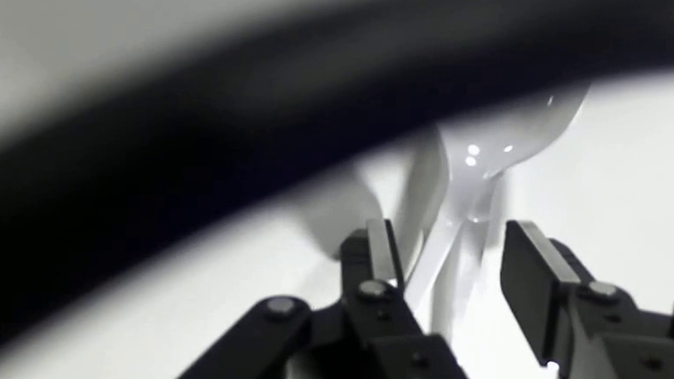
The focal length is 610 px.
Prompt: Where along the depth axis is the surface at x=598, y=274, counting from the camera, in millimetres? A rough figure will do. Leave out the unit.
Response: 186

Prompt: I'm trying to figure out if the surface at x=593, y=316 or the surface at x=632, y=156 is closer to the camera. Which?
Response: surface at x=593, y=316

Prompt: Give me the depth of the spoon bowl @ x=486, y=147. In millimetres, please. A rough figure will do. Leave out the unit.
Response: 167

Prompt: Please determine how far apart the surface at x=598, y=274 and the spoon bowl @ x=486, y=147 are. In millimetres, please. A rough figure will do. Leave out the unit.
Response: 57

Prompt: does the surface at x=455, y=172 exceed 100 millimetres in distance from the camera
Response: Yes

